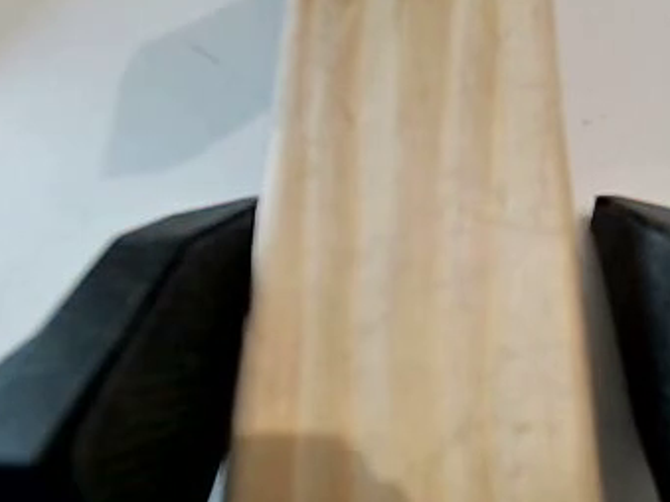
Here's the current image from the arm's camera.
Q1. The spot at pixel (350, 487) or the spot at pixel (178, 80): which one is nearer the camera?
[A] the spot at pixel (350, 487) [B] the spot at pixel (178, 80)
A1. A

Q2. Determine whether the spot at pixel (613, 155) is positioned at a distance of less than 2.6in from the camera.
[A] No [B] Yes
A2. A

Q3. The spot at pixel (404, 251) and the spot at pixel (117, 291): distance?
[A] 0.8in [B] 0.3in [C] 1.3in [D] 0.5in
A3. C

Q4. Along the viewing direction, how far away is the spot at pixel (305, 159)?
[A] 0.5in [B] 3.3in [C] 0.9in [D] 1.7in
A4. B

Q5. Depth estimate for the spot at pixel (68, 303), please.
[A] 15.3in [B] 2.7in [C] 4.8in [D] 8.6in
A5. B

Q6. depth of the spot at pixel (117, 291)
[A] 0.9in [B] 4.7in [C] 2.7in [D] 1.6in
A6. C

